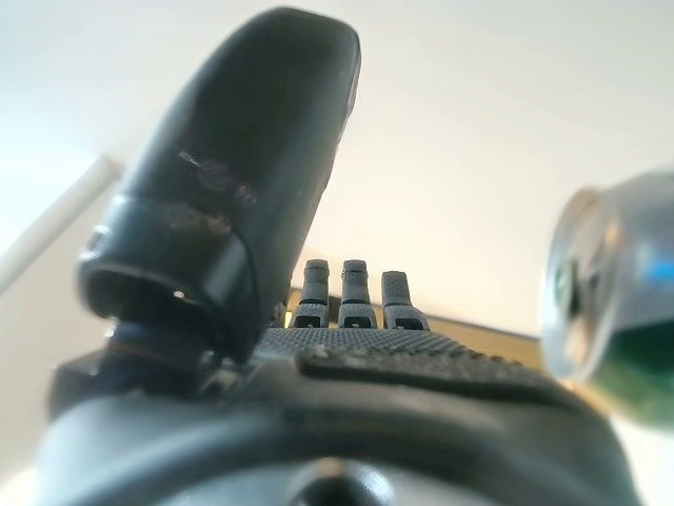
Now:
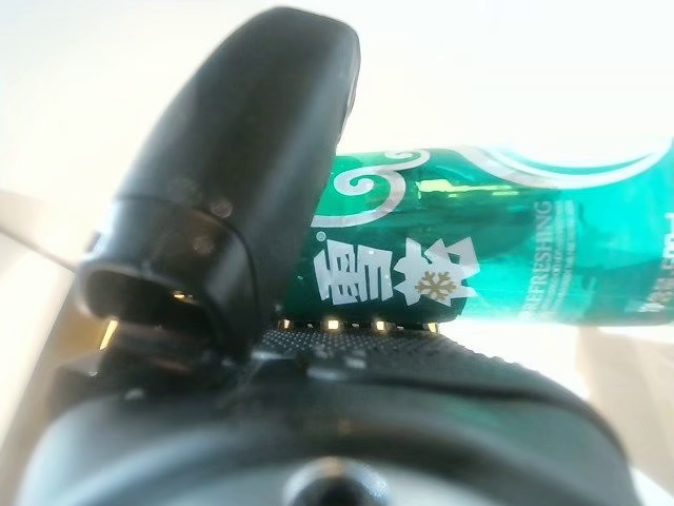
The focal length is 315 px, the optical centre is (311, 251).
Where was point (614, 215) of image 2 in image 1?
out of view
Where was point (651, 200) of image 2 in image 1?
out of view
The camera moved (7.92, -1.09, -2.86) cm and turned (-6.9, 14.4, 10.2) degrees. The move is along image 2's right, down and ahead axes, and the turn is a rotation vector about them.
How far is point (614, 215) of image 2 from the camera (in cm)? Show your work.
Same point in image 1: out of view, so can't triangulate
Depth by eye: about 8.0 cm
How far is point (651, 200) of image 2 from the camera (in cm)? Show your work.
Same point in image 1: out of view, so can't triangulate
Depth by eye: about 7.8 cm
